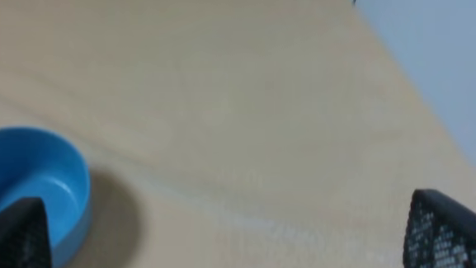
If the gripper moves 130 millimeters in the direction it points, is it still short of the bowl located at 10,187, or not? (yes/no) yes
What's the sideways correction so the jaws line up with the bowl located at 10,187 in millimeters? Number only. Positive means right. -159
